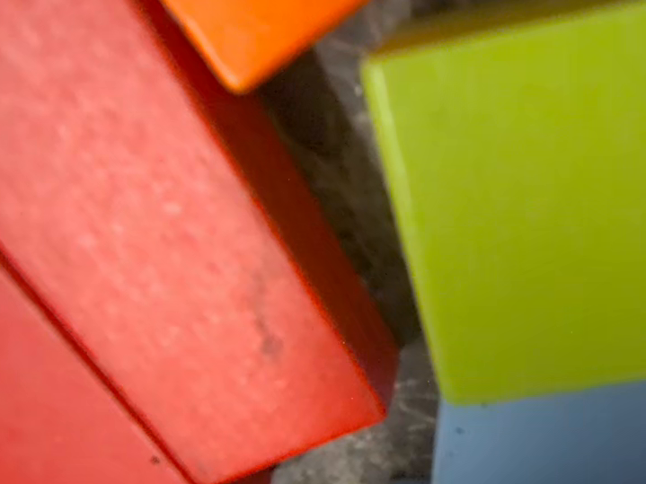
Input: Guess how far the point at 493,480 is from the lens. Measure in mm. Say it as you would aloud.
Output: seventy-seven millimetres
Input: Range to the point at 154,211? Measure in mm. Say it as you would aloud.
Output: seventy-two millimetres
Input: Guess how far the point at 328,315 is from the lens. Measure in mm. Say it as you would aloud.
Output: seventy-three millimetres
